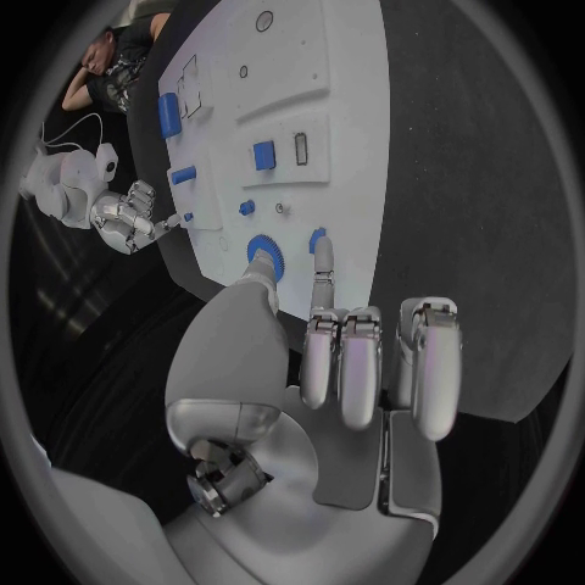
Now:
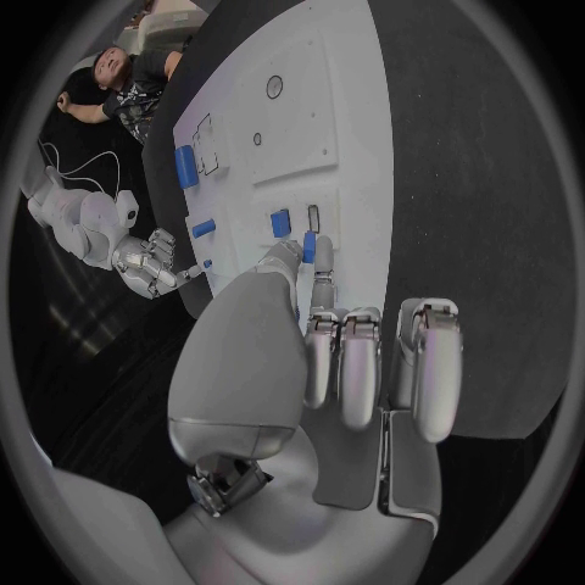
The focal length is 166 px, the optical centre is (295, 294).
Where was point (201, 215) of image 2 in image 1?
[183, 162]
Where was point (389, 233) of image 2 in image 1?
[385, 163]
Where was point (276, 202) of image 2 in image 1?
[260, 135]
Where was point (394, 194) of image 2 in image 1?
[390, 123]
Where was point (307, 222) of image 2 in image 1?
[294, 152]
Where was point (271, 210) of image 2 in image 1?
[254, 142]
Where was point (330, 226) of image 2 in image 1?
[319, 154]
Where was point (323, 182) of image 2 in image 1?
[312, 109]
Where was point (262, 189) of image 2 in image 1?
[247, 124]
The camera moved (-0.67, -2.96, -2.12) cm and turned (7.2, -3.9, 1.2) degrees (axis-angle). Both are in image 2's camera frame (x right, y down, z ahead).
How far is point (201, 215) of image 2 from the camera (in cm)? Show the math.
Same point in image 1: (183, 162)
Lens distortion: too large to triangulate
Depth ≈ 26.2 cm
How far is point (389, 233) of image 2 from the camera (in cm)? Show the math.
Same point in image 1: (385, 163)
Lens distortion: too large to triangulate
Depth ≈ 13.8 cm
